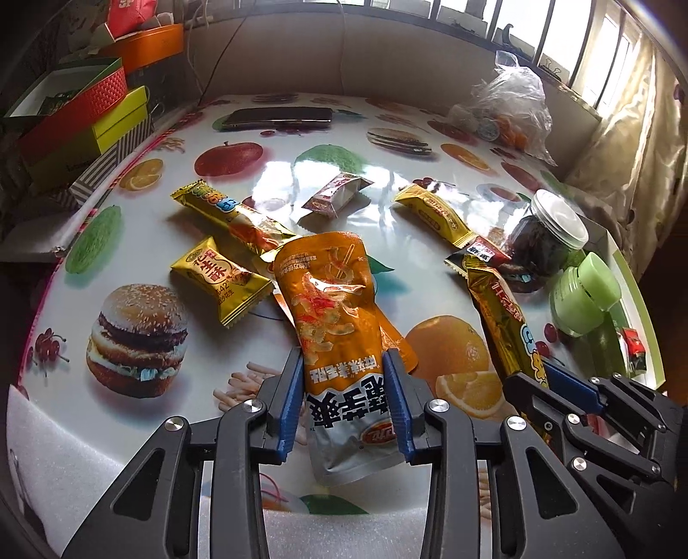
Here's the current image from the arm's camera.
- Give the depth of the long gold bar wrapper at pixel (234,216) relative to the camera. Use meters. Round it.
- About 0.17 m.
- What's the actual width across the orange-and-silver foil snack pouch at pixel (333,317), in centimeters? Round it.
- About 3 cm.
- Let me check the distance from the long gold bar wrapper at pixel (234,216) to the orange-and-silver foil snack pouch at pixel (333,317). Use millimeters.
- About 114 mm.
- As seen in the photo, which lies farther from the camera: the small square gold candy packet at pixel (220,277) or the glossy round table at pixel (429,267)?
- The glossy round table.
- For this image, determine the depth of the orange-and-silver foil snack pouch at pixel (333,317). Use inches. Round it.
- About 5 in.
